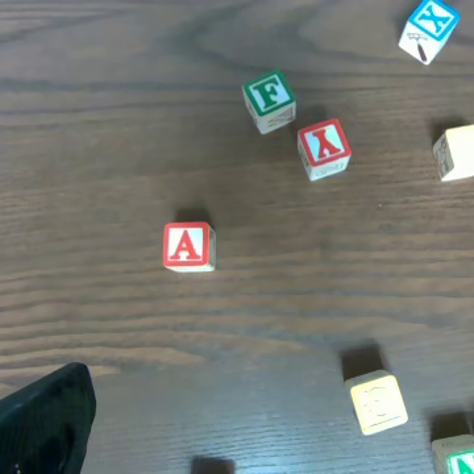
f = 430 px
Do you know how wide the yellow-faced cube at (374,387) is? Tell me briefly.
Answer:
For the yellow-faced cube at (374,387), the width is 3.1cm.
